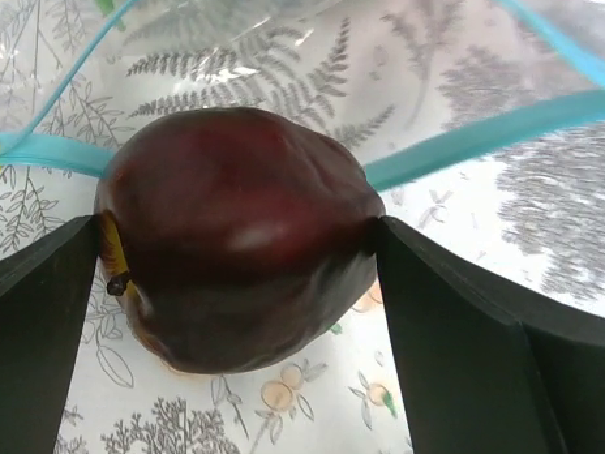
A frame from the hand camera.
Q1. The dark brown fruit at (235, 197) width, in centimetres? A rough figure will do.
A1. Somewhere near 8 centimetres.

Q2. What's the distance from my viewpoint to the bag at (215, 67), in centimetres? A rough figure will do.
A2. I'd estimate 22 centimetres.

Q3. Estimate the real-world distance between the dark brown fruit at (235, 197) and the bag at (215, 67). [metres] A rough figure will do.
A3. Approximately 0.11 metres.

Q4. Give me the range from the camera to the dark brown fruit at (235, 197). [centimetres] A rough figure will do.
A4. Maybe 12 centimetres.

